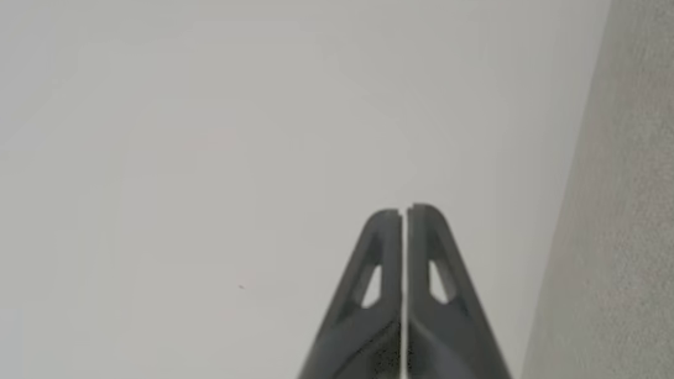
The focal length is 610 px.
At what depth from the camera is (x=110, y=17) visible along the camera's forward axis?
1.653ft

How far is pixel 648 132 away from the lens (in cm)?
28.3

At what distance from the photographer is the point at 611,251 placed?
33.3 cm

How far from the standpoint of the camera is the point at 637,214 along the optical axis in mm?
294

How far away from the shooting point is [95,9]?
1.639 ft

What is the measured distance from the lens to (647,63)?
0.287 metres
